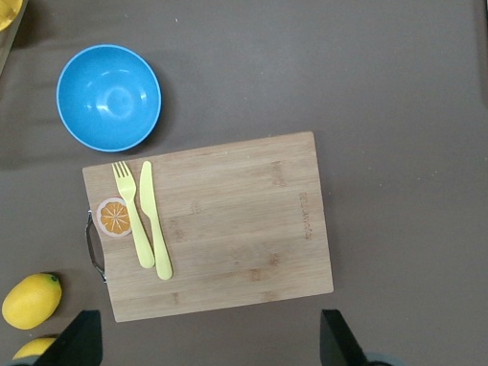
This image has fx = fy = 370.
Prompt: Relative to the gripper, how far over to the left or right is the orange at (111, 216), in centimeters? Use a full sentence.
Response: Compared with the fingertips, the orange at (111, 216) sits off to the side by 16.5 cm to the left.

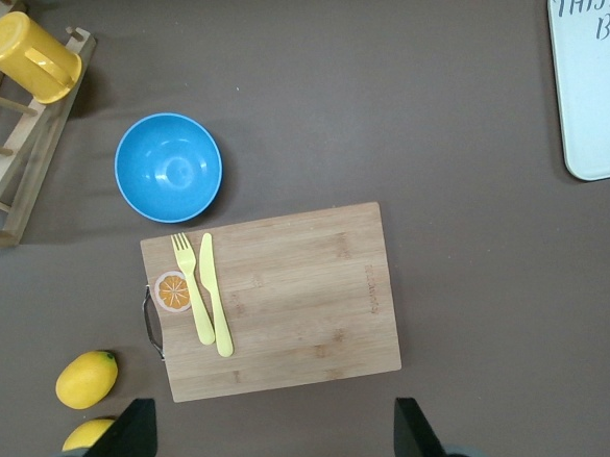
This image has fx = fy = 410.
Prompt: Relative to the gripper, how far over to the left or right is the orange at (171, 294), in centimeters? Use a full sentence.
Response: Compared with the fingertips, the orange at (171, 294) sits off to the side by 16.8 cm to the left.

